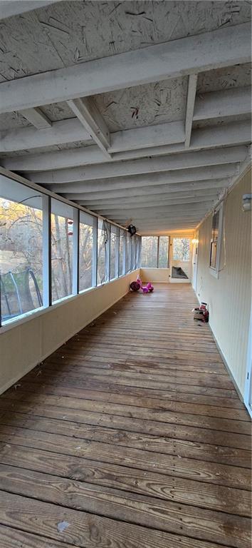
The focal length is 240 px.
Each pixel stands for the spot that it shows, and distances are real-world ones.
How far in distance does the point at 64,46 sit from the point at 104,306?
5095mm

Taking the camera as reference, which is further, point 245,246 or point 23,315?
point 23,315

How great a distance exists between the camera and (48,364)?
3.06m

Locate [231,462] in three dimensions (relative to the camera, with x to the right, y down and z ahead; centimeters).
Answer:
(73, 129, 163)

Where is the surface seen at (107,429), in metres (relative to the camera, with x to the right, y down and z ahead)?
(-0.15, 1.26, 1.92)

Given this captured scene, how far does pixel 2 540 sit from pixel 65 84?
2.40 m

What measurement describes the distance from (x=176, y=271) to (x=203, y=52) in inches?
412

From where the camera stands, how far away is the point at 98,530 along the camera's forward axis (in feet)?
4.04

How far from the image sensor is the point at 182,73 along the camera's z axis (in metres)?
1.20

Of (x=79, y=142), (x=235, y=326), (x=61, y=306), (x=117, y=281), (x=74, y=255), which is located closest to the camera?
(x=79, y=142)

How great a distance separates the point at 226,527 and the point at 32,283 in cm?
308

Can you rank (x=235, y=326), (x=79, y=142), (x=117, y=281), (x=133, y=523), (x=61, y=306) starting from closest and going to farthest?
(x=133, y=523)
(x=79, y=142)
(x=235, y=326)
(x=61, y=306)
(x=117, y=281)

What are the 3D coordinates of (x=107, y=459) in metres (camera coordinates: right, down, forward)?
(-0.13, 1.29, 1.64)

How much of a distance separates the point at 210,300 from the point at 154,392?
286 cm

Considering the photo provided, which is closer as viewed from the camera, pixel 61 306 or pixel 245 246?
pixel 245 246

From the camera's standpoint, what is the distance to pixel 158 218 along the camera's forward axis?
6250 millimetres

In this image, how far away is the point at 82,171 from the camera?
280 cm

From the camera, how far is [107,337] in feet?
13.2

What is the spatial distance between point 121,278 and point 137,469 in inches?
243

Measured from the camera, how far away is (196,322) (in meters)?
5.00

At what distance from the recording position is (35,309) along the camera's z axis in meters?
3.21

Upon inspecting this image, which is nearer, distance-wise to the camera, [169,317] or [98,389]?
[98,389]

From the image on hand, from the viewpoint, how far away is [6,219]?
2.76 metres
